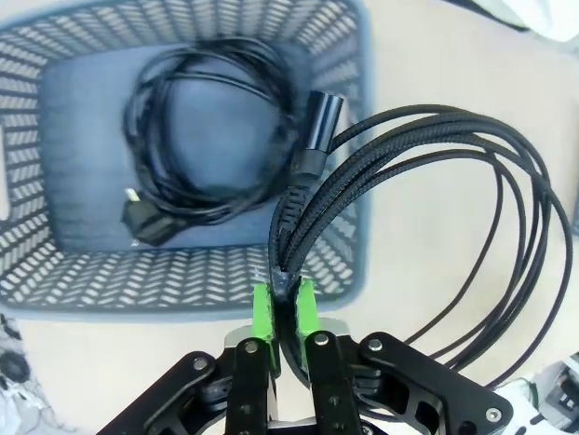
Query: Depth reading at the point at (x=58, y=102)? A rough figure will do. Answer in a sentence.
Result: The depth is 27 cm.
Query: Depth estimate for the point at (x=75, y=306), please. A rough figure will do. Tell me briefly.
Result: Maybe 22 cm.
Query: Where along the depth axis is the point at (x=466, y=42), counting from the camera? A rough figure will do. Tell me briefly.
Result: Close to 33 cm.
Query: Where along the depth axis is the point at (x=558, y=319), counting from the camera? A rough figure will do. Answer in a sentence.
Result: The depth is 50 cm.
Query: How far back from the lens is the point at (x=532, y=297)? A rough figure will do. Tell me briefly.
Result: Estimated at 46 cm.
